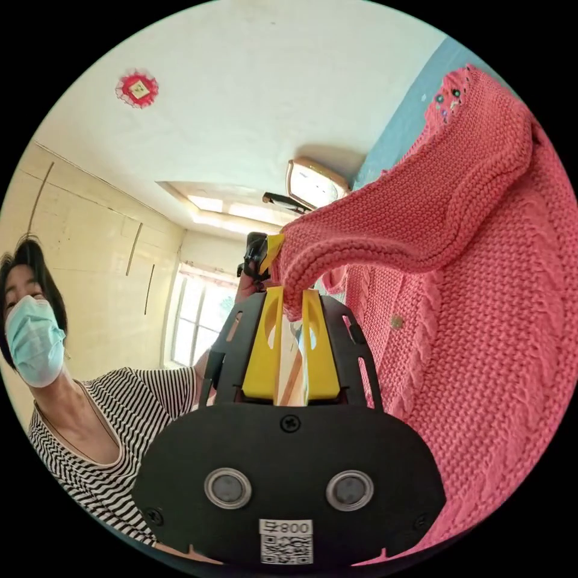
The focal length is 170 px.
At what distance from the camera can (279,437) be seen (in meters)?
0.04
